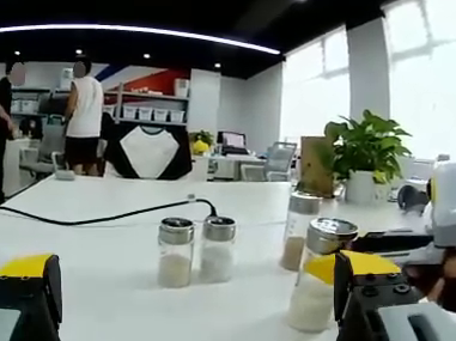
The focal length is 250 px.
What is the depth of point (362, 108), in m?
2.397
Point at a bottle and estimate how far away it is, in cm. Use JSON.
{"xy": [304, 204], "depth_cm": 34.3}
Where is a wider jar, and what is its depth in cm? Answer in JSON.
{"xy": [176, 230], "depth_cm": 29.0}
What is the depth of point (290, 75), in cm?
396.1
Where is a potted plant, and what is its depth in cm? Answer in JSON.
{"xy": [368, 148], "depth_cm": 75.5}
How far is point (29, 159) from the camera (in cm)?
266.1
